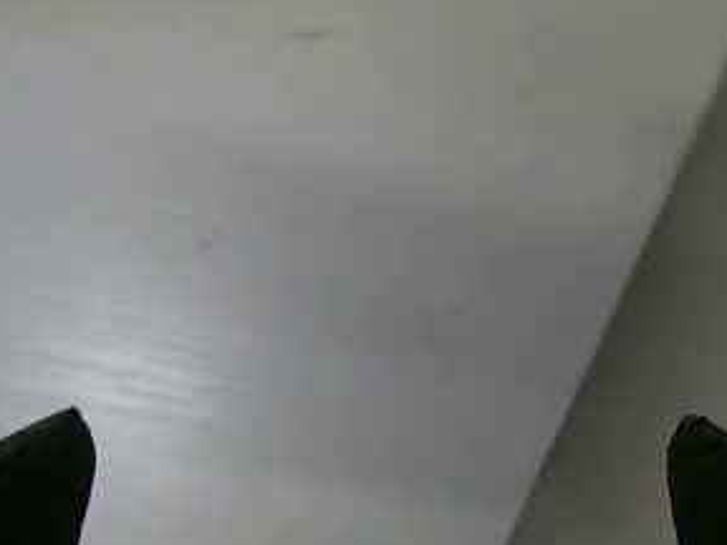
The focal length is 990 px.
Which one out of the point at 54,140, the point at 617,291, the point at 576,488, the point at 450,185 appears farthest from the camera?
the point at 576,488

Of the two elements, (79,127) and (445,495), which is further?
(445,495)

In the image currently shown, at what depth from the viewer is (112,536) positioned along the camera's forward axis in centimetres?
27.8

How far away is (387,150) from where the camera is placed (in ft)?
0.85

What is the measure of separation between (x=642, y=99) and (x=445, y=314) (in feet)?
0.26

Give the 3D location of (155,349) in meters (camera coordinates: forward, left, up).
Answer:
(0.262, 0.054, -0.020)

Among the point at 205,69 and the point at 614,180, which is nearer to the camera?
the point at 205,69

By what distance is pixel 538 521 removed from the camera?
321 millimetres

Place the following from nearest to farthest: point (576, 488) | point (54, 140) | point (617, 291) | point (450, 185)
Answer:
point (54, 140) < point (450, 185) < point (617, 291) < point (576, 488)

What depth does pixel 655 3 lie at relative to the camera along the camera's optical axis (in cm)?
26.3

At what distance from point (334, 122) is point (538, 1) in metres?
0.06

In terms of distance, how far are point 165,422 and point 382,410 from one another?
6.1 centimetres

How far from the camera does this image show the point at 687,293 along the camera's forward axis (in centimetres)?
28.6

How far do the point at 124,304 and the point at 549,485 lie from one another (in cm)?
14.9

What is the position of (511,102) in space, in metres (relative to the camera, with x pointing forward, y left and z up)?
(0.263, -0.039, 0.045)

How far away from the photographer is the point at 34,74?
0.23 meters

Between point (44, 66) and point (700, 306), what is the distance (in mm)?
187

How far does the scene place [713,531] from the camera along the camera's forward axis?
0.398 ft

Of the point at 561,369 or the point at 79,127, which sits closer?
the point at 79,127

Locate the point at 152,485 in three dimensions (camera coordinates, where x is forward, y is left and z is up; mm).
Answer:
(275, 58, -59)

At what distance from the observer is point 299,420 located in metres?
0.28

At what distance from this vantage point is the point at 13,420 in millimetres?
259

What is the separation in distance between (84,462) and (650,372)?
194mm
